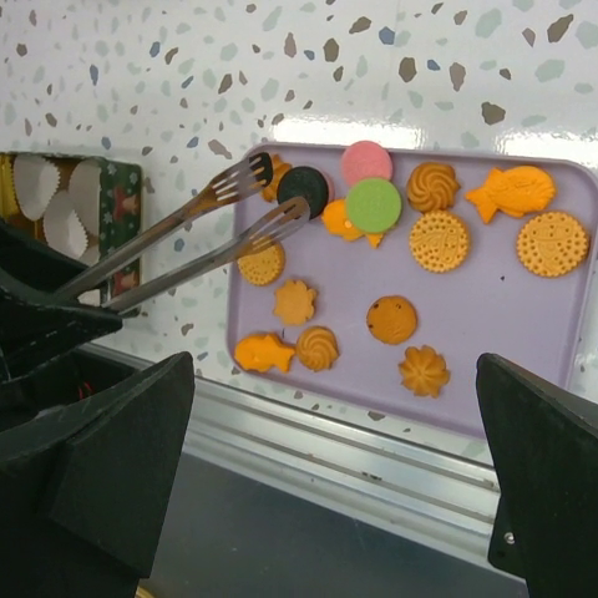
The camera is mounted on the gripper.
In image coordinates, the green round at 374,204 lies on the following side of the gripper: right.
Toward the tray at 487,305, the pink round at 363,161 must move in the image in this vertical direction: down.
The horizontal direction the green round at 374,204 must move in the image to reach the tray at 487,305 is right.
